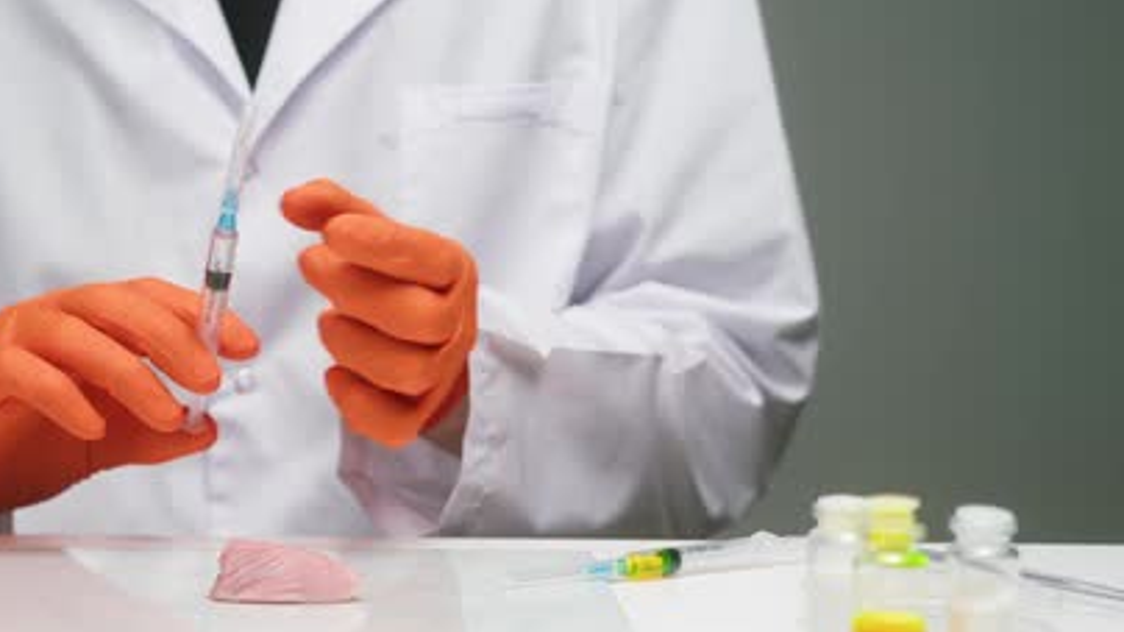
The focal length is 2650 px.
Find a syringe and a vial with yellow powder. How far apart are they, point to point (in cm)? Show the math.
Syringe: pixel (221, 254), depth ≈ 110.0 cm
Vial with yellow powder: pixel (891, 608), depth ≈ 92.4 cm
Offset in the image plane ≈ 27.4 cm
Depth offset = 110.0 − 92.4 = 17.6 cm
Straight-line distance = √(offset in the image plane² + depth offset²) = √(27.4² + 17.6²) = 32.6 cm
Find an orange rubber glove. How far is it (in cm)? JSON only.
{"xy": [57, 402], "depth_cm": 111.9}
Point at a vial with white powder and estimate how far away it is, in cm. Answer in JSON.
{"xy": [983, 605], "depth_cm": 88.7}
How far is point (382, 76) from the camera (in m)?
1.408
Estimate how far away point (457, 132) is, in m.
1.410
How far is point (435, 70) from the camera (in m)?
1.416
